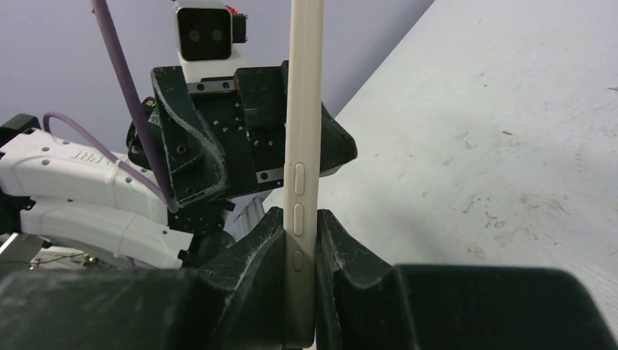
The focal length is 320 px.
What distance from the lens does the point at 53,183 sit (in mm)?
339

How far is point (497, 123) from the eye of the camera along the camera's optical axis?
1.178 ft

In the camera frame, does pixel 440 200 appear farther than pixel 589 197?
Yes

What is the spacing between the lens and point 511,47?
413mm

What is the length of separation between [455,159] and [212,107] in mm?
286

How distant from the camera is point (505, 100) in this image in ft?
1.214

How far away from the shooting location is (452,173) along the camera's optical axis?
369mm

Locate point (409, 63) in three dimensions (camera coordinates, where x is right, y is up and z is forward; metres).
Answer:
(0.193, 0.207, 0.590)

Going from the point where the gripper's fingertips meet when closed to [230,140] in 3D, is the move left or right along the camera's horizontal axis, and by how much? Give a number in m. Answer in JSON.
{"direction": "left", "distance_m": 0.054}

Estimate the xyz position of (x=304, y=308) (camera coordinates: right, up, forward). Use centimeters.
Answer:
(-0.1, -4.4, 10.5)

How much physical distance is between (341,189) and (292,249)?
422 millimetres

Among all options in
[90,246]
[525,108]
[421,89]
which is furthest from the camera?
[421,89]

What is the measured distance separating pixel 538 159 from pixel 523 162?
0.013 m

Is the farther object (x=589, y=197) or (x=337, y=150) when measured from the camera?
(x=589, y=197)

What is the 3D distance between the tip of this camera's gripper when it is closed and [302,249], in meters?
0.043

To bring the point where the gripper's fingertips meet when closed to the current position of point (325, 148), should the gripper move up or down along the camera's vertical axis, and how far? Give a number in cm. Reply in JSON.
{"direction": "up", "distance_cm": 3.5}

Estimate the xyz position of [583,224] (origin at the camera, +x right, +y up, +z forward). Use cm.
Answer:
(21.4, -3.9, 24.2)

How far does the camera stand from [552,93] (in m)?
0.327

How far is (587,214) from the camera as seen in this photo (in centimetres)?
24.3

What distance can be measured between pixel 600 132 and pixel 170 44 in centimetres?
65.9

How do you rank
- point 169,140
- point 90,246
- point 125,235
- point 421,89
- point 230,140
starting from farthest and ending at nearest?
point 421,89
point 90,246
point 125,235
point 230,140
point 169,140

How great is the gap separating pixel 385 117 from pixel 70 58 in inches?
23.05

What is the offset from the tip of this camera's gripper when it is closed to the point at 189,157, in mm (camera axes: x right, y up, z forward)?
(-76, 29, 64)

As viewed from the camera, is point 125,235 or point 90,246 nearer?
point 125,235

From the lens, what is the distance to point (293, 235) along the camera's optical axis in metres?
0.108

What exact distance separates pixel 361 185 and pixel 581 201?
0.274 meters

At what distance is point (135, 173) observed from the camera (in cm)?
34.4
